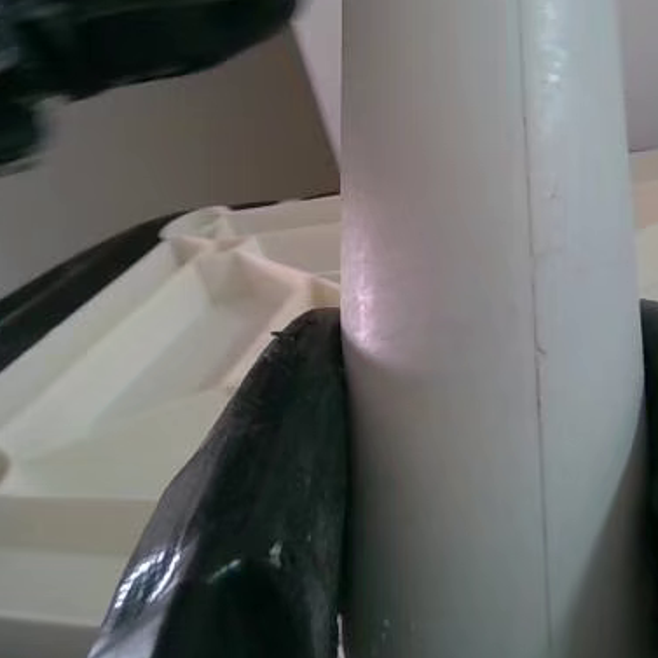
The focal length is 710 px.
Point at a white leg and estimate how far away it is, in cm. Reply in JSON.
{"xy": [494, 327], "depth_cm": 6.8}
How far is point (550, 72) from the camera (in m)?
0.07
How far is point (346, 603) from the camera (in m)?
0.07
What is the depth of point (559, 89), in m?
0.07
